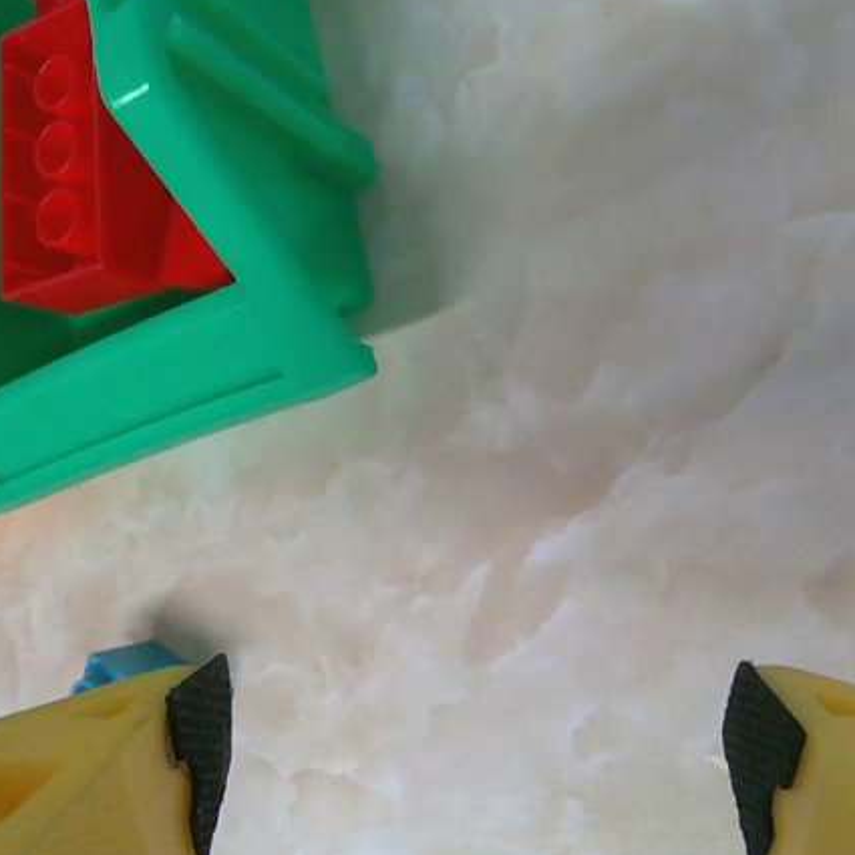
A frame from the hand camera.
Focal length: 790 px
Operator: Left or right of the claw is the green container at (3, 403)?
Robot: Left, that's it.
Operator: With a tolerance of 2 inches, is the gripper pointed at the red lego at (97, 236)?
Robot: No
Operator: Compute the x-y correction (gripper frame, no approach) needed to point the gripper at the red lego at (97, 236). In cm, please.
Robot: The gripper should go 8 centimetres to the left and 3 centimetres up.
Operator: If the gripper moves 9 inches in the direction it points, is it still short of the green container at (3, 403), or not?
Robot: No
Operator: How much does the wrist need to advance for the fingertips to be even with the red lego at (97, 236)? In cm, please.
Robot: 9 centimetres or so.
